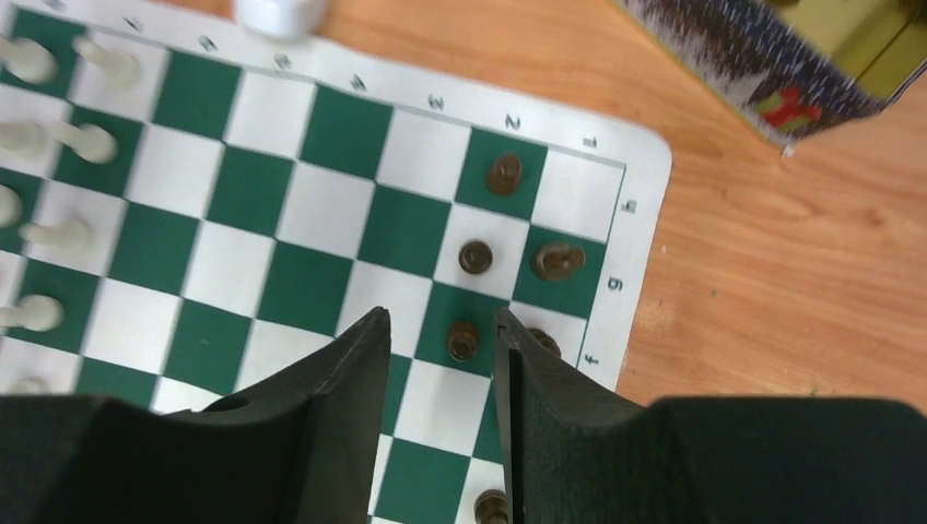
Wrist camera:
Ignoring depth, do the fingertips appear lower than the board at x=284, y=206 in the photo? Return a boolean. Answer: true
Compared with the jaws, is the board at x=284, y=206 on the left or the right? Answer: left
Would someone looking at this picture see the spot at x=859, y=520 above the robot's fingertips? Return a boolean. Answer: false
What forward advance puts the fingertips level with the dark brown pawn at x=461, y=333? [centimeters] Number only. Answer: 2.9
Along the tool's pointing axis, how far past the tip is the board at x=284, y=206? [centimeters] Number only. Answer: 7.7
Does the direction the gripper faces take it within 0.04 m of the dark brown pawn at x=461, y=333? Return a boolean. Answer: false
